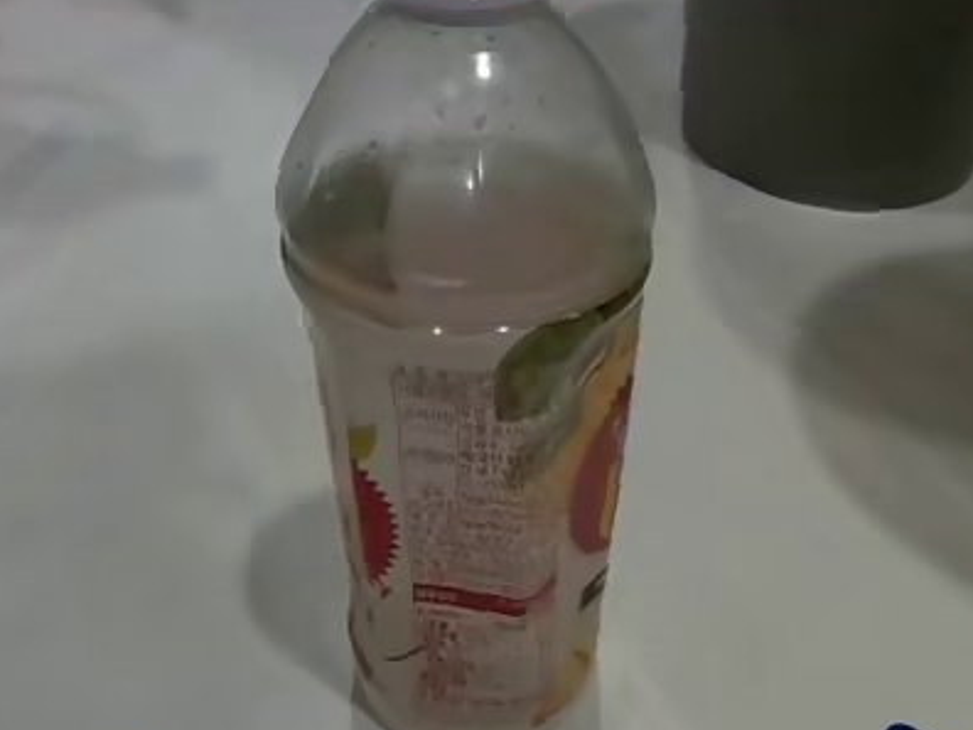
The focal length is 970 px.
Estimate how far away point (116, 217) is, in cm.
43.6
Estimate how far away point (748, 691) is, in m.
0.273
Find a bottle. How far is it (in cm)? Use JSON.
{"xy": [465, 229], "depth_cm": 14.7}
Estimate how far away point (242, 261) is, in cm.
41.5
